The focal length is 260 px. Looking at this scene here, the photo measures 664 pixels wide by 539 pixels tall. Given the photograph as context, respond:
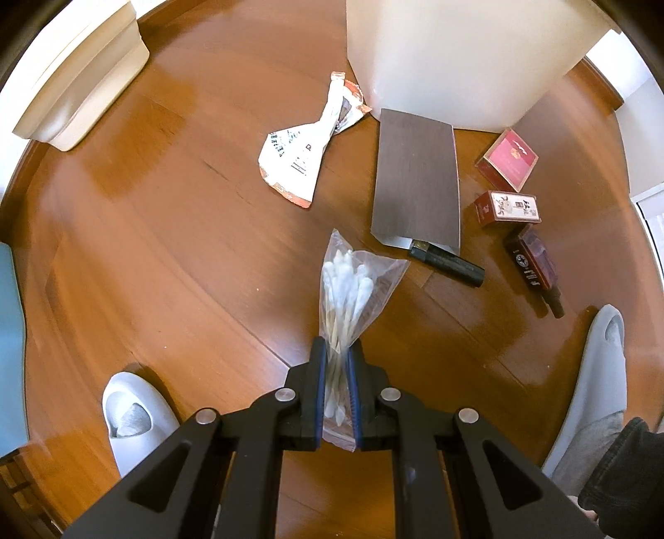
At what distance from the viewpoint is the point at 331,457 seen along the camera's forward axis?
22.3 cm

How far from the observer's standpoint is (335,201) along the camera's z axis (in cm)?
23.9

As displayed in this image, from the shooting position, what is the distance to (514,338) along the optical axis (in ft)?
0.75

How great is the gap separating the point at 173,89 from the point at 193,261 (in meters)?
0.30

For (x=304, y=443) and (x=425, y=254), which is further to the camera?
(x=425, y=254)

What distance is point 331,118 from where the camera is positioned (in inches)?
8.77

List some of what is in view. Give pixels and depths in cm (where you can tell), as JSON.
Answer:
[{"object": "black tube", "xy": [448, 262], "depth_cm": 21.8}, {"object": "flat grey-brown bag", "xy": [417, 178], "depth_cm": 21.1}, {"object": "crumpled white wrapper", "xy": [302, 153], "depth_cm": 22.7}, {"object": "dark red bottle", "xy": [533, 265]}]

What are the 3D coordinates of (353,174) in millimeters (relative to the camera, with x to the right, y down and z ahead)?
(21, -104, 240)

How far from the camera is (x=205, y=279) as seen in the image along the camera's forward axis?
23.6cm

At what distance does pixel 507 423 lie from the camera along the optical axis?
0.22 m

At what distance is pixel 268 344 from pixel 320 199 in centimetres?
14.7

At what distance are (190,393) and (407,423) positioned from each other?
253 mm

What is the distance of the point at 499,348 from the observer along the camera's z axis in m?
0.23

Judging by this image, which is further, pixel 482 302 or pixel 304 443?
pixel 482 302

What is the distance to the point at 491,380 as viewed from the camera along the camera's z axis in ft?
0.73

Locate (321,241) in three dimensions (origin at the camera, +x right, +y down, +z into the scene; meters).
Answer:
(-0.011, -0.035, 0.236)

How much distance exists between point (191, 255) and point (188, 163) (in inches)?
4.58
